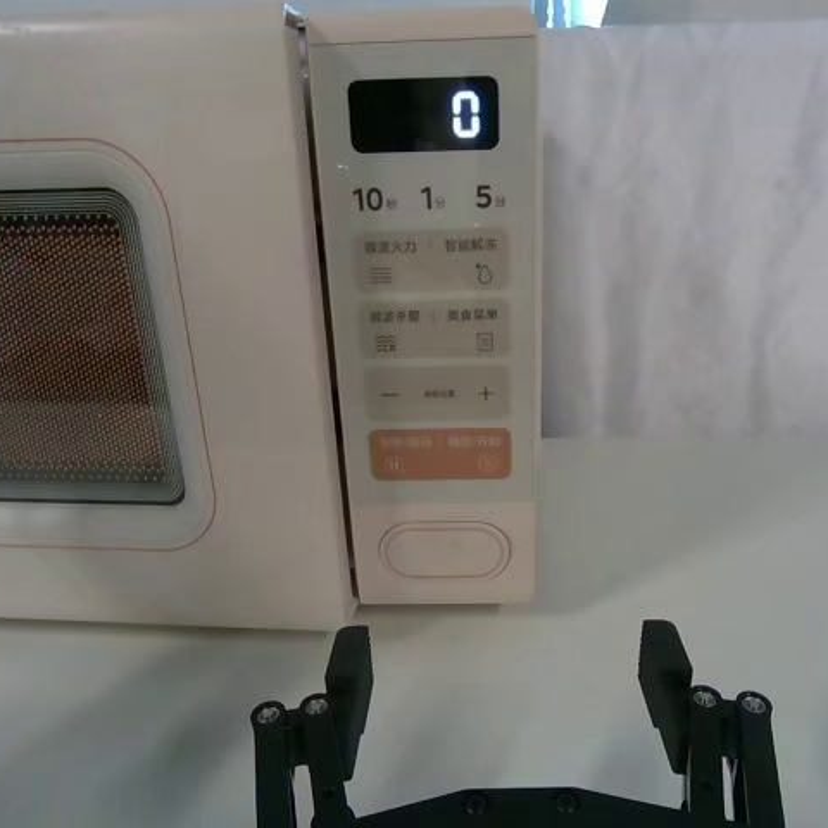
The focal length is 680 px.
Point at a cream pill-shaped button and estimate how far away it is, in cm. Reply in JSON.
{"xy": [445, 554], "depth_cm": 29.7}
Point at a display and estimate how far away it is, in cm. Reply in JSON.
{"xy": [423, 116], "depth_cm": 23.6}
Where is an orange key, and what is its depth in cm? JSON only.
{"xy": [442, 452], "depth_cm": 28.0}
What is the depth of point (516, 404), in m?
0.272
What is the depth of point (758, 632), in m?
0.308
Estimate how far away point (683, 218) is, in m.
0.546
